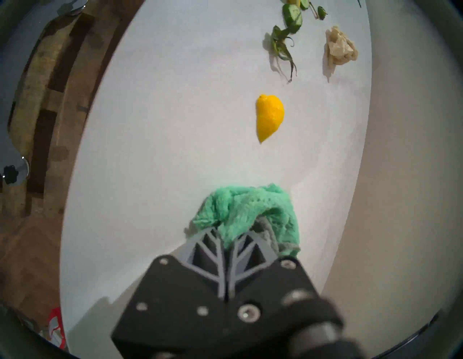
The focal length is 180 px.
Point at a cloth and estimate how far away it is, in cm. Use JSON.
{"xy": [246, 210], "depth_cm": 9.8}
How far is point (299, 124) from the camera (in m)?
0.189
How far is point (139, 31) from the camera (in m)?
0.066
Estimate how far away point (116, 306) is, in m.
0.080
